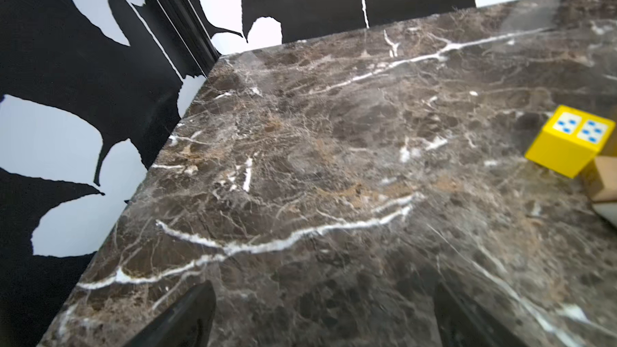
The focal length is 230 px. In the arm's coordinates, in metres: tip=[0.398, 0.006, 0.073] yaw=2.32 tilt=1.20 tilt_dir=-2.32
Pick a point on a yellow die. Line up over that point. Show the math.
Yellow die: at (567, 141)
Going straight down, the gripper lands at: (342, 319)
Error right in the picture ≈ 0.154 m
Error up in the picture ≈ 0.081 m
Picture right, in the arm's axes = (cos(yaw), sin(yaw)) = (cos(2.32), sin(2.32)) = (-0.681, 0.732)
Picture up, in the arm's axes = (-sin(yaw), cos(yaw)) = (-0.732, -0.681)
Move = error right * picture right + error up * picture up = 0.154 * (-0.681, 0.732) + 0.081 * (-0.732, -0.681) = (-0.164, 0.058) m
Target = tip + move = (0.398, 0.006) + (-0.164, 0.058) = (0.234, 0.064) m
Distance to move = sqrt((-0.164)^2 + 0.058^2) = 0.174 m
Already lined up (within 0.02 m)? 0.174 >= 0.02, so no
